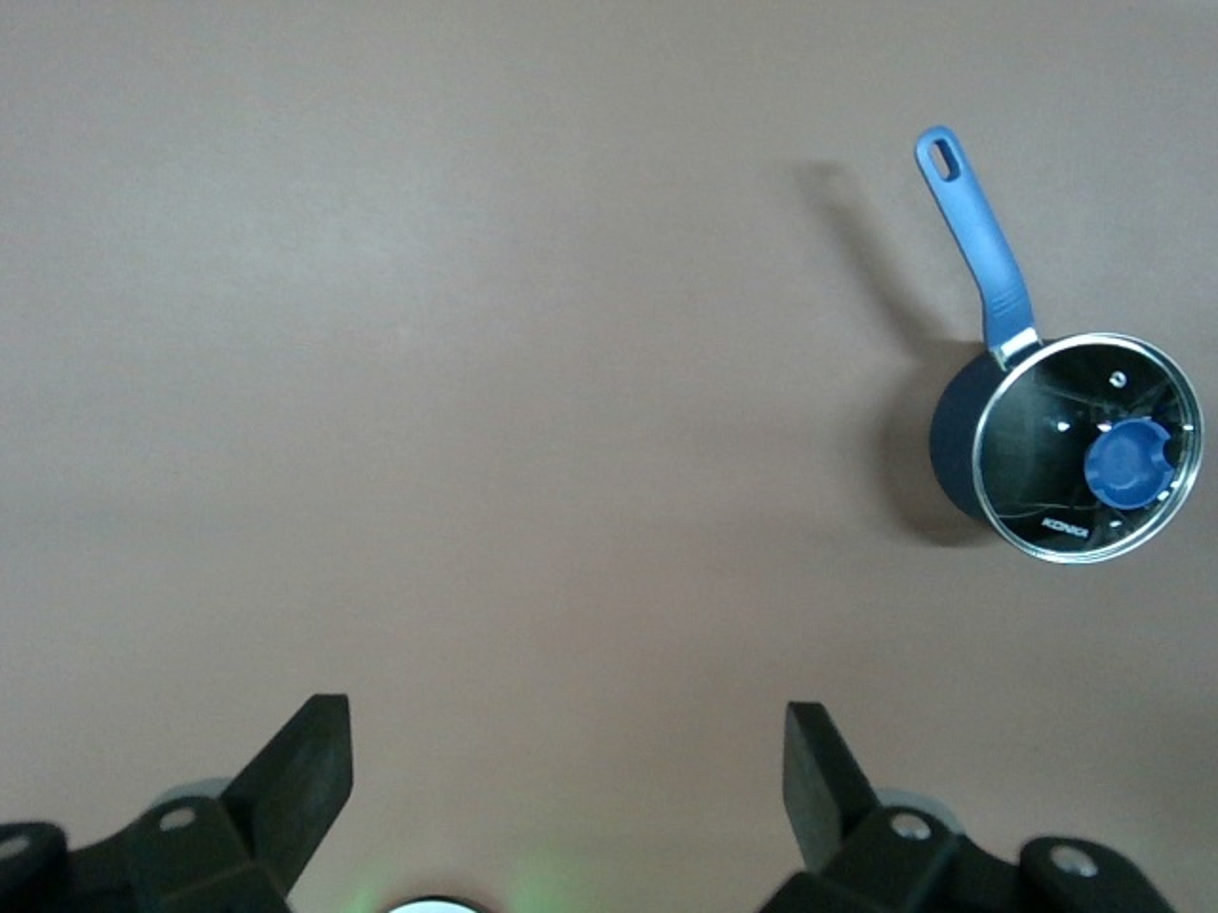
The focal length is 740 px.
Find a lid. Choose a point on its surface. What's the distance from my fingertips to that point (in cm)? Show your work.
Where the fingertips would meet: pixel (568, 743), depth ≈ 16.4 cm
Lid: pixel (1093, 447), depth ≈ 49.0 cm
Forward = object depth - fingertip depth = 49.0 - 16.4 = 32.6 cm
Right of the fingertips ≈ 33.1 cm
Down from the fingertips ≈ -7.3 cm
Distance = √(forward² + right² + down²) = √(32.6² + 33.1² + (-7.3)²) = 47.0 cm
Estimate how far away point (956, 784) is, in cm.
68.0
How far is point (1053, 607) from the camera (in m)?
0.652
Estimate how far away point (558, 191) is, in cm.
57.8
